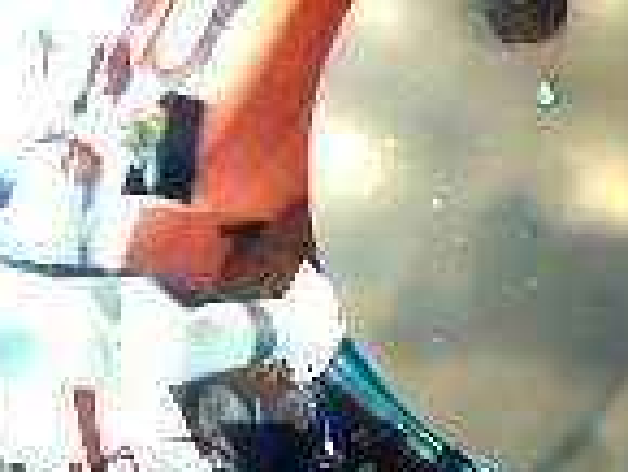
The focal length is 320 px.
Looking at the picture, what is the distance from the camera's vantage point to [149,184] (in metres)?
0.947

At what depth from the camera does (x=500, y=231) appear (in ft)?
1.108

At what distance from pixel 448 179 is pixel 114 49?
4756 millimetres

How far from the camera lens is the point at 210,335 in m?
0.424

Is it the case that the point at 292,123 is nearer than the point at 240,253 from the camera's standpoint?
Yes

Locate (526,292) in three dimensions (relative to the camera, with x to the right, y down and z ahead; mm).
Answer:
(220, 75, 321)

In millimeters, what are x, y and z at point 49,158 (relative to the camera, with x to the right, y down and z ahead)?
(-3588, -721, 3642)

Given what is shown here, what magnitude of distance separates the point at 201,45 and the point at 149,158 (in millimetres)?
1122

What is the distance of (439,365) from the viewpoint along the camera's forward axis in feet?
1.262

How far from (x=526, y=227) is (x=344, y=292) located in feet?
0.837

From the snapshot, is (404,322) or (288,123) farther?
(288,123)

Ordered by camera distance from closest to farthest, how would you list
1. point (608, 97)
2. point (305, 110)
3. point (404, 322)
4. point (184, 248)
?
point (608, 97) → point (404, 322) → point (305, 110) → point (184, 248)

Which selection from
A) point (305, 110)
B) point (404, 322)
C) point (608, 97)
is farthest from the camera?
point (305, 110)

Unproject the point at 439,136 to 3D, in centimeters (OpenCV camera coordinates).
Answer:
(16.0, -11.7, 38.0)

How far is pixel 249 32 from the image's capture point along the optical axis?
2.981 feet

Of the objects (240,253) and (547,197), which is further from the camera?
(240,253)

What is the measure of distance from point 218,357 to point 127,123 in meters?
1.033

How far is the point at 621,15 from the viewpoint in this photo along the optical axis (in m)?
0.210

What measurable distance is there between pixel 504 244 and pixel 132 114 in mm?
1263

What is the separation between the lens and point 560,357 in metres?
0.295

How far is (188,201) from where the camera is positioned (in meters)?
1.036

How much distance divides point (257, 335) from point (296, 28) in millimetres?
809

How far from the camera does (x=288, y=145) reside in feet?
3.654
